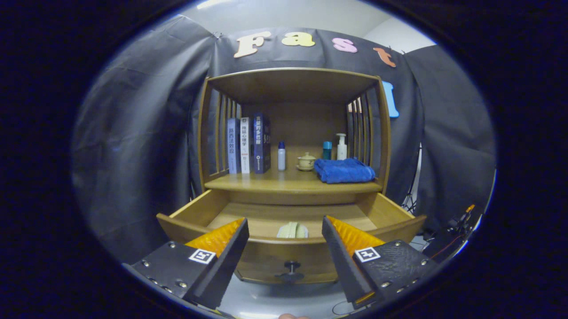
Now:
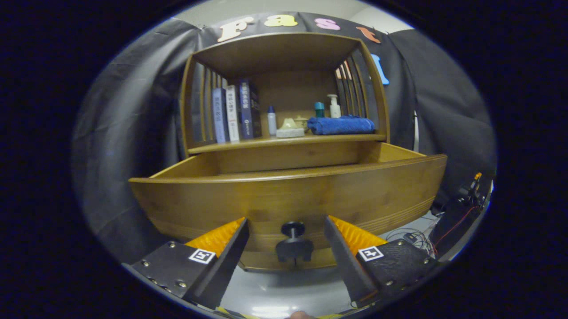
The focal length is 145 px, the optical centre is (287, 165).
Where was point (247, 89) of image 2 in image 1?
[261, 123]
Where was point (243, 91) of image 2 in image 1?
[257, 126]
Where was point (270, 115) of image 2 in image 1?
[280, 151]
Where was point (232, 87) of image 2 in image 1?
[246, 120]
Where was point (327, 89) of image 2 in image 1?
[337, 122]
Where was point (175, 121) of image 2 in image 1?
[187, 139]
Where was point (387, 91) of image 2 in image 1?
[394, 126]
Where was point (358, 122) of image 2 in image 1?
[360, 172]
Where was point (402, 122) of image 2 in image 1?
[405, 156]
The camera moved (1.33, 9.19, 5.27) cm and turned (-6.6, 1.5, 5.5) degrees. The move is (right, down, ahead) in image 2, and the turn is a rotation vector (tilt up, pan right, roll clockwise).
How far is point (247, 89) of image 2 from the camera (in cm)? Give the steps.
Match in image 1: (261, 123)
Lens distortion: too large to triangulate
Depth ≈ 45.1 cm
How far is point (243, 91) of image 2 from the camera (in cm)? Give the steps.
Match in image 1: (257, 126)
Lens distortion: too large to triangulate
Depth ≈ 45.3 cm
